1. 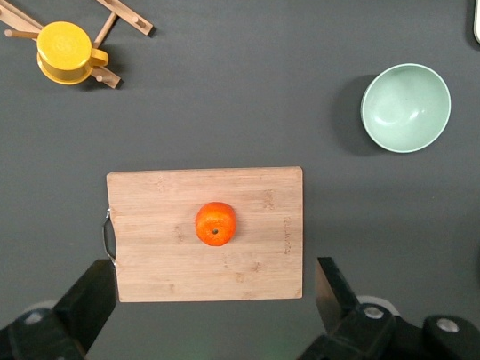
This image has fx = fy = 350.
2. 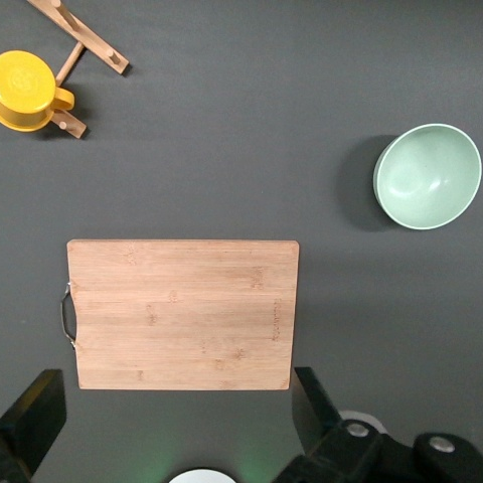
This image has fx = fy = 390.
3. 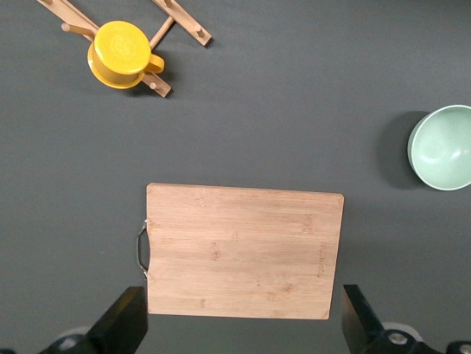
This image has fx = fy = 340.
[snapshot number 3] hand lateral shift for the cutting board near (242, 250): 0.03m to the left
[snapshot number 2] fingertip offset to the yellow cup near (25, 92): 0.18m to the left; 0.21m up; 0.27m forward
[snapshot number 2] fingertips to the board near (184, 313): 0.42m
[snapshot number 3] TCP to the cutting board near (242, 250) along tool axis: 0.41m
